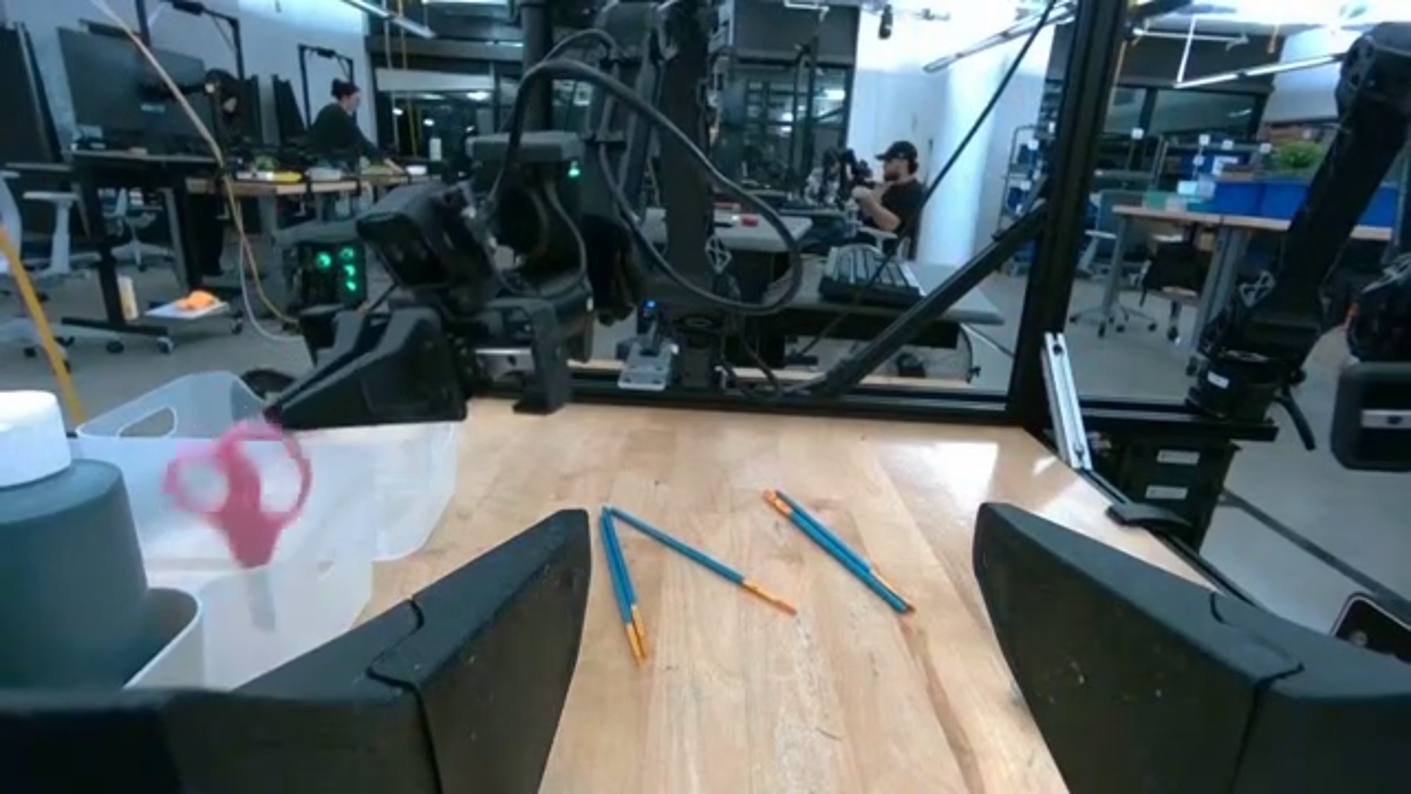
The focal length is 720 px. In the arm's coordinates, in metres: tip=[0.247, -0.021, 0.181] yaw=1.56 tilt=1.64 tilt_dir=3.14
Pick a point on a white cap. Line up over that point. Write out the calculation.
White cap: pixel (36, 459)
Spot straight below the gripper: below the image
Error right in the image ≈ -0.213 m
Error up in the image ≈ 0.100 m
Image right, in the arm's axes = (cos(yaw), sin(yaw)) = (cos(1.56), sin(1.56)) = (0.011, 1.000)
Image up, in the arm's axes = (-sin(yaw), cos(yaw)) = (-1.000, 0.011)
Move = error right × image right + error up × image up = -0.213 × (0.011, 1.000) + 0.100 × (-1.000, 0.011) = (-0.102, -0.212) m
Target = tip + move = (0.247, -0.021) + (-0.102, -0.212) = (0.145, -0.233) m
Length of the move = √((-0.102)² + (-0.212)²) = 0.235 m
Lined up to begin with (within 0.02 m)? 0.235 ≥ 0.02, so no
